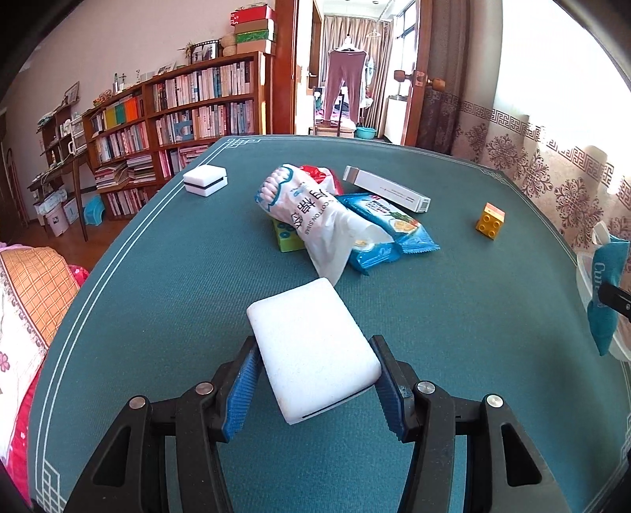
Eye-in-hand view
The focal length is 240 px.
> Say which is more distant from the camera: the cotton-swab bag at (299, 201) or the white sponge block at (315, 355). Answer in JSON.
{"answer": "cotton-swab bag"}
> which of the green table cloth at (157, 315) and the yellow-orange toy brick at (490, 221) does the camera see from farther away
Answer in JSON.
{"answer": "yellow-orange toy brick"}
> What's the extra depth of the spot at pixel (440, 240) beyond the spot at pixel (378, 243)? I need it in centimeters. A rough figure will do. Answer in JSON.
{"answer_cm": 4}
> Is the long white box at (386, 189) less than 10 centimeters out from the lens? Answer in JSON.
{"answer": false}
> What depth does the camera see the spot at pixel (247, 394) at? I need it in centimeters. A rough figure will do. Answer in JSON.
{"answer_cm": 9}
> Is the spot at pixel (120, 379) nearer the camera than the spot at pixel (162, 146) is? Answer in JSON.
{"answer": true}
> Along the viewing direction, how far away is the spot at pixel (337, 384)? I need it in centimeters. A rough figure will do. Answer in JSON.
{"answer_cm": 9}
